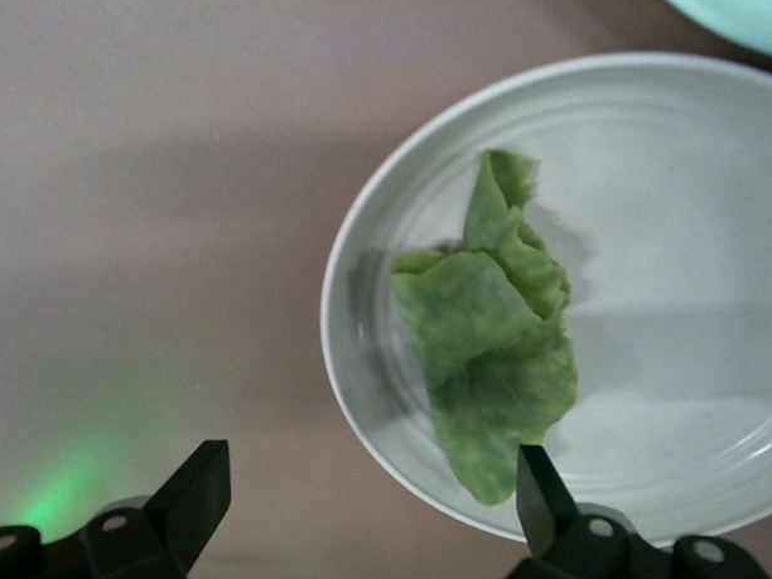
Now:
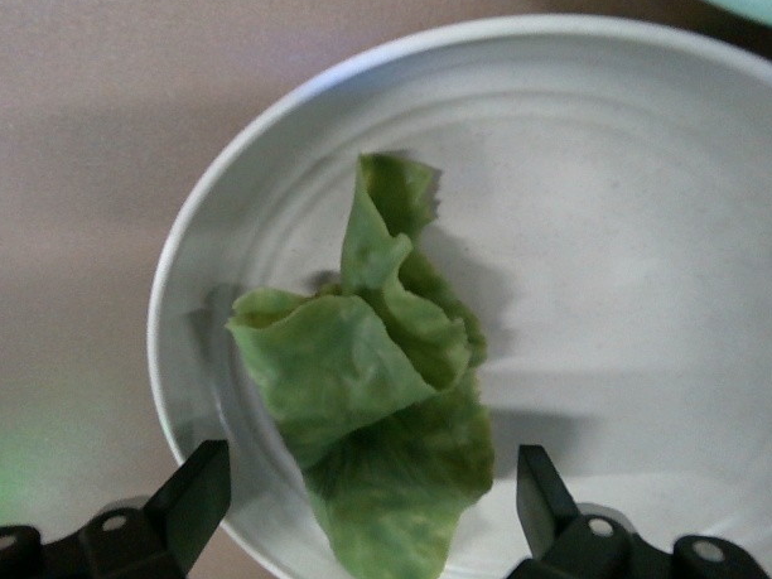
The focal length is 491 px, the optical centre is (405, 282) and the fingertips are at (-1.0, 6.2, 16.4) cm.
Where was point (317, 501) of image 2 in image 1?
[440, 416]
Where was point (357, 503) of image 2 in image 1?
[470, 418]
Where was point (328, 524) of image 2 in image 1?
[448, 434]
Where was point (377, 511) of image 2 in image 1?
[485, 425]
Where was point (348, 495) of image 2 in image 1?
[464, 411]
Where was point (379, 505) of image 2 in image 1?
[486, 420]
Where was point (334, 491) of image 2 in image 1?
[454, 407]
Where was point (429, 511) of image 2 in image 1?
[522, 427]
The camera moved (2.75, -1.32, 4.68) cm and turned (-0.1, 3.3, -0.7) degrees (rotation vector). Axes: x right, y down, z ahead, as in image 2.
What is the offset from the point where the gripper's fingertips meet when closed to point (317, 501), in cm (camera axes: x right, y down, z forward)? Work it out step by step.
Same point in image 1: (440, 416)
Lens distortion: small
With the camera's turn undone = (440, 416) rotated by (0.1, -3.3, 0.7) degrees = (410, 415)
Parallax in x = 410 - 317 = 93 px
Pixels from centre = 410 - 405 = 5 px
Depth = (focal length · move right - pixels from centre · move ahead) / parallax = (491 · 2.75 - 5 · 4.68) / 93 = (1350.25 - 23.4) / 93 = 1326.85 / 93 = 14.3 cm
Right of the camera = (x - centre x) · depth / focal length = (317 - 405) · 14.3 / 491 = -2.6 cm
Down from the camera = (y - centre y) · depth / focal length = (501 - 282) · 14.3 / 491 = 6.4 cm
From the fingertips = (right, down, depth) - fingertips = (-2.6, 6.4, 14.3) - (-1.0, 6.2, 16.4) = (-1.6, 0.2, -2.1) cm
If I closed now, would that point be between the fingertips? yes
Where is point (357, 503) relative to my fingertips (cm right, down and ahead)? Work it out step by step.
Same point in image 1: (470, 418)
Lens distortion: small
With the camera's turn undone = (470, 418) rotated by (0.1, -3.3, 0.7) degrees = (440, 417)
Parallax in y = 417 - 503 = -86 px
Pixels from centre = 417 - 282 = 135 px
Depth = (focal length · move down - pixels from centre · move ahead) / parallax = (491 · (-1.32) - 135 · 4.68) / (-86) = (-648.12 - 631.8) / (-86) = -1279.92 / (-86) = 14.9 cm
Right of the camera = (x - centre x) · depth / focal length = (357 - 405) · 14.9 / 491 = -1.5 cm
Down from the camera = (y - centre y) · depth / focal length = (503 - 282) · 14.9 / 491 = 6.7 cm
From the fingertips = (right, down, depth) - fingertips = (-1.5, 6.7, 14.9) - (-1.0, 6.2, 16.4) = (-0.5, 0.5, -1.5) cm
If I closed now, would that point be between the fingertips? yes
